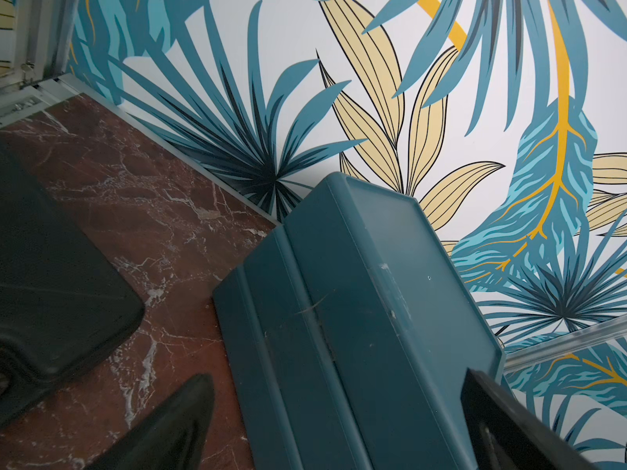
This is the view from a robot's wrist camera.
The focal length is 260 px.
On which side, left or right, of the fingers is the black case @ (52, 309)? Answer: The black case @ (52, 309)? left.
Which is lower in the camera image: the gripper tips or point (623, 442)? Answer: Point (623, 442) is lower in the camera image.
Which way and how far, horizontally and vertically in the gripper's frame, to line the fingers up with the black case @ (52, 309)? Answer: It's 0.192 meters left and 0.034 meters down in the gripper's frame.
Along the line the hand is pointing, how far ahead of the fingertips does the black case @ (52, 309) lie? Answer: 0.074 meters more.
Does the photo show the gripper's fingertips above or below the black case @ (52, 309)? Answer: In the photo, the gripper's fingertips are below the black case @ (52, 309).
